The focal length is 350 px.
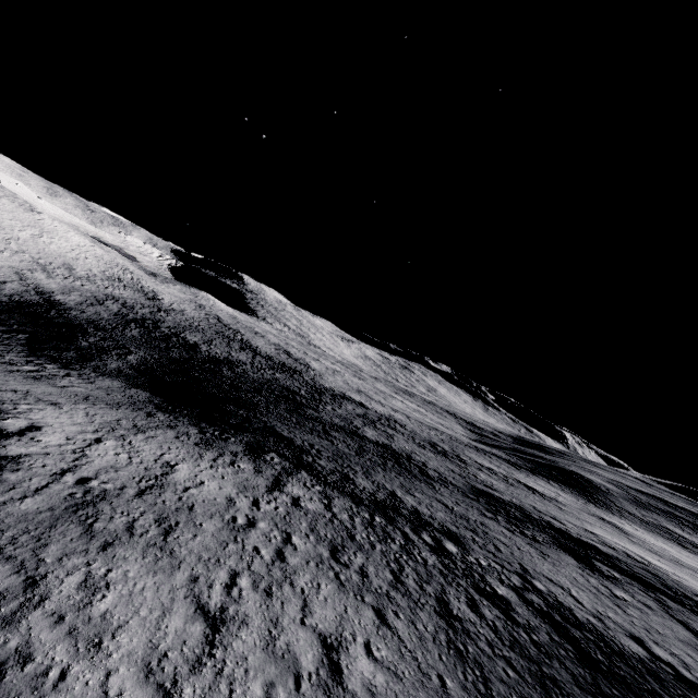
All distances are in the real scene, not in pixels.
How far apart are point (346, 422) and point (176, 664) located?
40.9 m

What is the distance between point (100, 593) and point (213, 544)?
3994mm

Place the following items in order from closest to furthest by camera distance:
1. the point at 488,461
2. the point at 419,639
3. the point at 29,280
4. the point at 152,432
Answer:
the point at 419,639, the point at 152,432, the point at 488,461, the point at 29,280

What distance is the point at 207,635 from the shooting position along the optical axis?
8.40 m

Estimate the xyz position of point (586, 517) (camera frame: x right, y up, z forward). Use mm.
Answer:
(27740, -19705, 40812)

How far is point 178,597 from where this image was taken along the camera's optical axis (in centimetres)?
923

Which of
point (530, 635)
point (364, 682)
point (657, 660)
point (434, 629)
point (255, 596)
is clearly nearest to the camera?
point (364, 682)

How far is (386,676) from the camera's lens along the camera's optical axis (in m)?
9.17

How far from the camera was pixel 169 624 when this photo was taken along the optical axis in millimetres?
8305

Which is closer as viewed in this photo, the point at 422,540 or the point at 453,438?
the point at 422,540

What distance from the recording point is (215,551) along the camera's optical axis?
11.8 metres

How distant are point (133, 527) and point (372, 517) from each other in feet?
41.0

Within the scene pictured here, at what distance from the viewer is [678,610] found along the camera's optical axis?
20266 millimetres

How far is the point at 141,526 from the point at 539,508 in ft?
122

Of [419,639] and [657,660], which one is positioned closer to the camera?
[419,639]

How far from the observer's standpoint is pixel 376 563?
14.9 meters

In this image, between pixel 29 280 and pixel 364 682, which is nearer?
pixel 364 682

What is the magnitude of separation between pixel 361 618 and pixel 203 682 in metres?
5.40

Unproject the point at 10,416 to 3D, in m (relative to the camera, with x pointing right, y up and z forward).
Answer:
(-17.25, -3.42, 17.78)

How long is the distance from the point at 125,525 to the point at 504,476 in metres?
50.4

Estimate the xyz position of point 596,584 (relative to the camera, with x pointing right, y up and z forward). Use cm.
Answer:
(1437, -1367, 2030)

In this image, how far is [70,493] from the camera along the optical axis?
480 inches

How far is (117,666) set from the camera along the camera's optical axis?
22.6 ft
